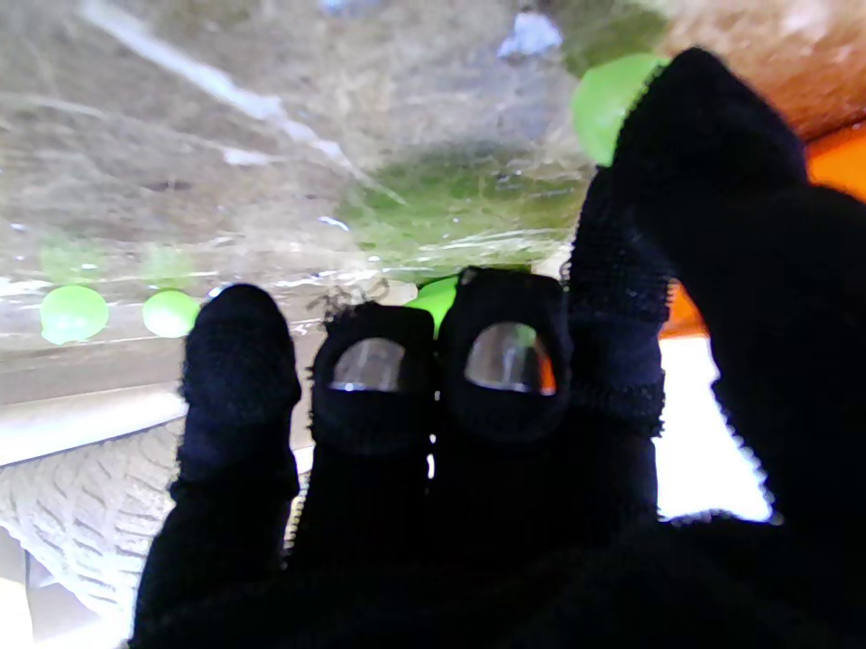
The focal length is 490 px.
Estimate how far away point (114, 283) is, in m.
0.179
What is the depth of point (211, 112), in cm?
8.2
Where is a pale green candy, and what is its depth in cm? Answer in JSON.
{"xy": [75, 309], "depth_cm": 16.8}
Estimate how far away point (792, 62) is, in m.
0.091
